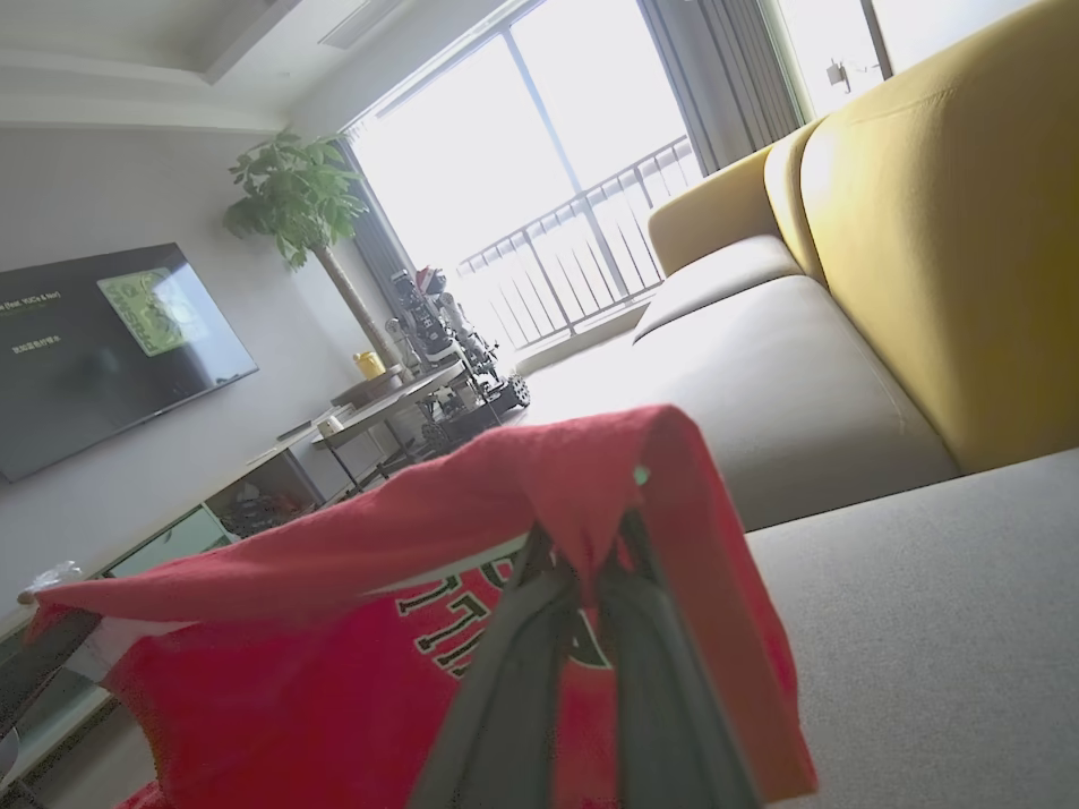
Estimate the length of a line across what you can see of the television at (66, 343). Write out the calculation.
Physical size ~ 73.9 cm
Edge pixels: (31, 266), (110, 438)
Apparent size = sqrt((110 - 31)**2 + (438 - 266)**2) = 189 px
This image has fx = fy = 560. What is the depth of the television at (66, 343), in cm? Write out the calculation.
Depth = focal length * physical size / apparent size = 560 * 73.9 / 189 = 219.0 cm
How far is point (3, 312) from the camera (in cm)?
201.1
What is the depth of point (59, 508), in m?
2.087
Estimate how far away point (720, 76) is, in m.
3.195
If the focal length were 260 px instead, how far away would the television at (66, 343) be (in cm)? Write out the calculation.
Depth = focal length * physical size / apparent size = 260 * 73.9 / 189 = 101.7 cm
